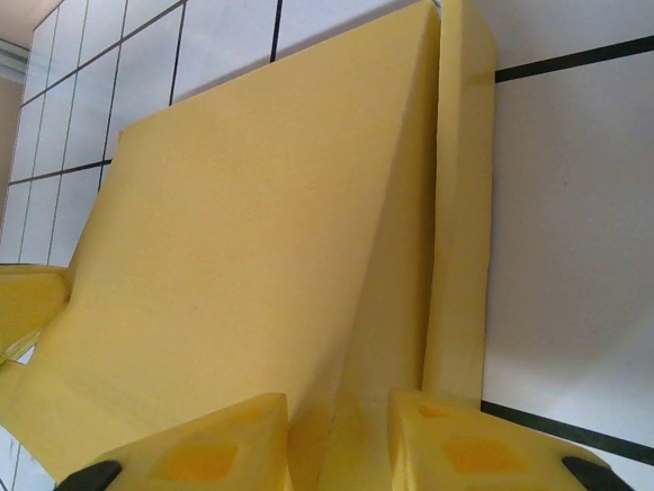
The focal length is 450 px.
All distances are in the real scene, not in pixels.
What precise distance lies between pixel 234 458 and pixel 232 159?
0.369 ft

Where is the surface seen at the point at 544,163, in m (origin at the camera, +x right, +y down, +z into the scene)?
(0.061, -0.023, 0.125)

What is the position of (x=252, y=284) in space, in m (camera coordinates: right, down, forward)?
(-0.021, 0.011, 0.126)

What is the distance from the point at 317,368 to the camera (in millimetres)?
98

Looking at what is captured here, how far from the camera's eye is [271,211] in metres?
0.131

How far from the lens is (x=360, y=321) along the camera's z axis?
0.320ft

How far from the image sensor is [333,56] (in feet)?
0.455

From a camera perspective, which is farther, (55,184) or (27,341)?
(55,184)

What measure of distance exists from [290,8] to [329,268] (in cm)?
15.9

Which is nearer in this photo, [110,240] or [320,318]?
[320,318]

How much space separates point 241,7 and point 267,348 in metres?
0.206

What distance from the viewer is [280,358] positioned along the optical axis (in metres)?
0.107

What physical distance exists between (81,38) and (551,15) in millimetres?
447

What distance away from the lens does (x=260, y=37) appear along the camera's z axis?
0.226 metres

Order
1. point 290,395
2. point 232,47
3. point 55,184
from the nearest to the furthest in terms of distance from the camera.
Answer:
point 290,395 < point 232,47 < point 55,184

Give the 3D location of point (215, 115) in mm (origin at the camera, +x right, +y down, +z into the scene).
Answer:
(-45, -52, 179)

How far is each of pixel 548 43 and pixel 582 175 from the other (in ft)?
0.136

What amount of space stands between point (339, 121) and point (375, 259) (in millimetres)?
45

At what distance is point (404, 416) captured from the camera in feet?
0.252

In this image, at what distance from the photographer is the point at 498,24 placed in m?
0.140

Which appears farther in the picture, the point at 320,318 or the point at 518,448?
the point at 320,318

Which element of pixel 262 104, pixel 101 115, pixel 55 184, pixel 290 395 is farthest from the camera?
pixel 55 184

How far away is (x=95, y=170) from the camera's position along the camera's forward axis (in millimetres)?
359
